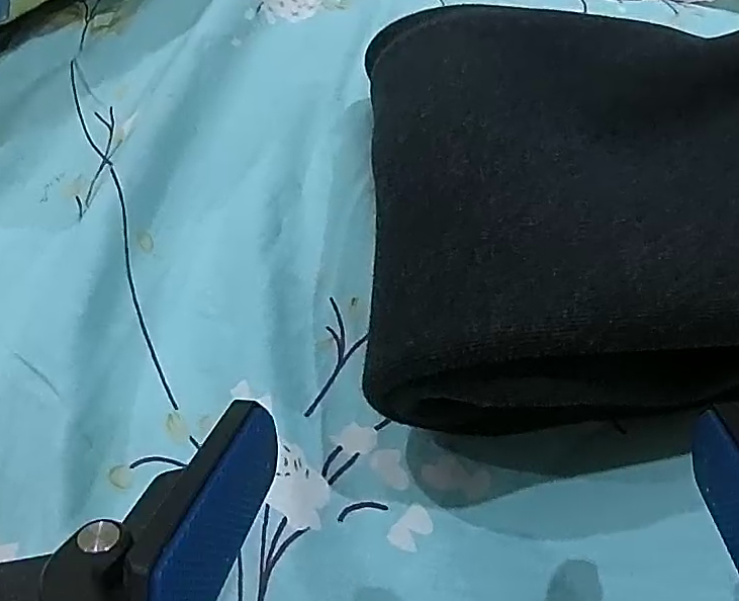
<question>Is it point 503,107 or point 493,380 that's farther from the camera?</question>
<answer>Point 503,107.</answer>
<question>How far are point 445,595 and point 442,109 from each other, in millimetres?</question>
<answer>131 mm.</answer>
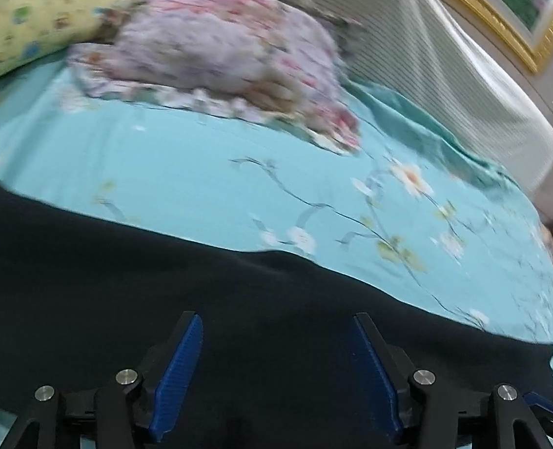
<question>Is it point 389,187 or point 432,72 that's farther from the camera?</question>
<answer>Point 432,72.</answer>
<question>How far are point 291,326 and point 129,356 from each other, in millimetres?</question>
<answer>102 mm.</answer>
